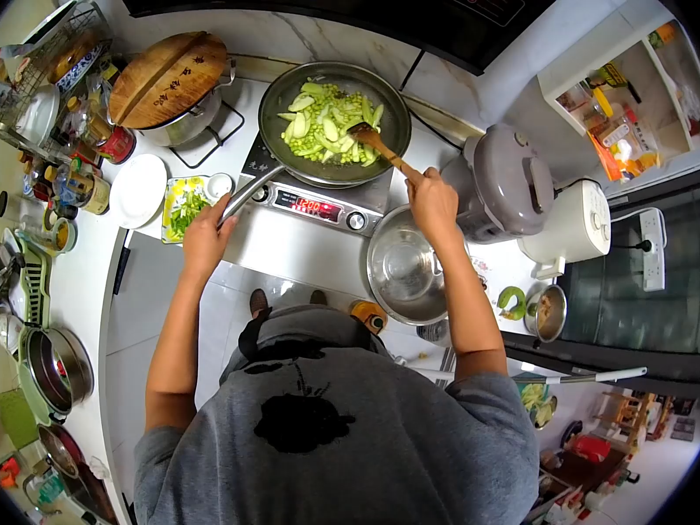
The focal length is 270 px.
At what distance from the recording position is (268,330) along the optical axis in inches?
15.76

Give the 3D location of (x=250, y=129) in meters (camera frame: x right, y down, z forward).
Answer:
(-0.261, -0.349, 0.611)

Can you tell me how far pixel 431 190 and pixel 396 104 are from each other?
0.311 m

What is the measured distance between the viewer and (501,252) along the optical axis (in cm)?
75.1

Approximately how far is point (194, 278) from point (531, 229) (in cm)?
70.6

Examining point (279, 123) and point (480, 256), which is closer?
point (279, 123)

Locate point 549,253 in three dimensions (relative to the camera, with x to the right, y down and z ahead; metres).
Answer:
(0.658, -0.021, 0.706)

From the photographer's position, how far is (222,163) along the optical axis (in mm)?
575

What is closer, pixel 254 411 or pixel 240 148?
pixel 254 411

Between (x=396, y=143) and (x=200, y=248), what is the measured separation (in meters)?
0.471

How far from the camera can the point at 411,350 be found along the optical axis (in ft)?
4.979

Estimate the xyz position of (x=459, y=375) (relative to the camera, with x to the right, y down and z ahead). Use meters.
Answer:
(0.181, 0.188, 0.390)

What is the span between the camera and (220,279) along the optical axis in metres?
1.343

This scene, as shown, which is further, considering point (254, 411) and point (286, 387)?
point (286, 387)

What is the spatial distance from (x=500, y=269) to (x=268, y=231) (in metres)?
0.679

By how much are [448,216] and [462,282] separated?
10.3cm

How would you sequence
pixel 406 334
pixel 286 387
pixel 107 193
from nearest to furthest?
pixel 286 387 < pixel 107 193 < pixel 406 334

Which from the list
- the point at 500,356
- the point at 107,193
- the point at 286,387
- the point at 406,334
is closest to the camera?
the point at 286,387

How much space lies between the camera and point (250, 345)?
377 millimetres

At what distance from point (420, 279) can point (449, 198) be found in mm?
344

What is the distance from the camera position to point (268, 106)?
0.496 meters

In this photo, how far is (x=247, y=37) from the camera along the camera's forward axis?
563 mm

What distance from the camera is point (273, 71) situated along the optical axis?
646 mm
